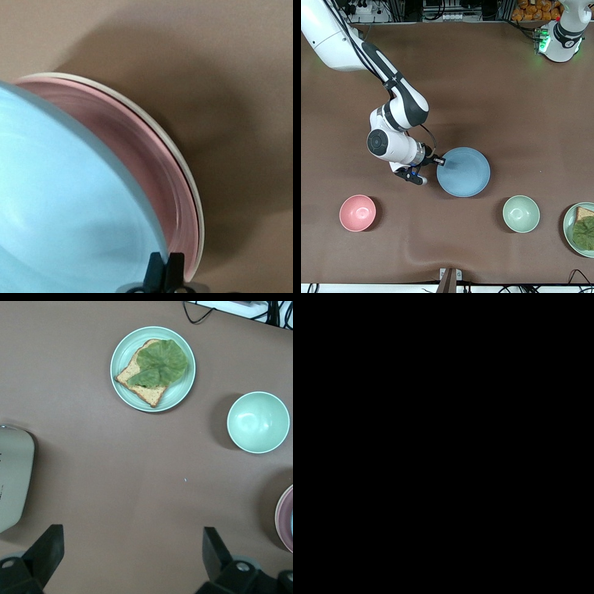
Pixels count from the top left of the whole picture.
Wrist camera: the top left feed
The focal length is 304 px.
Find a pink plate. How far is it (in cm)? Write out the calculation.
Pixel: (170, 184)
Edges: (61, 73), (204, 239)
Apparent size = √((204 − 61)² + (239 − 73)²) = 219 px
Actual size ≈ 14.1 cm
Depth = focal length × actual size / apparent size = 304 × 14.1 / 219 = 19.6 cm
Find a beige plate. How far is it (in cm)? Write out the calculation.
Pixel: (188, 180)
Edges: (61, 73), (204, 239)
Apparent size = √((204 − 61)² + (239 − 73)²) = 219 px
Actual size ≈ 14.1 cm
Depth = focal length × actual size / apparent size = 304 × 14.1 / 219 = 19.6 cm
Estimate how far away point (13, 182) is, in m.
0.17
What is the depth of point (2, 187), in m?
0.17
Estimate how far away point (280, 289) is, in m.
0.22
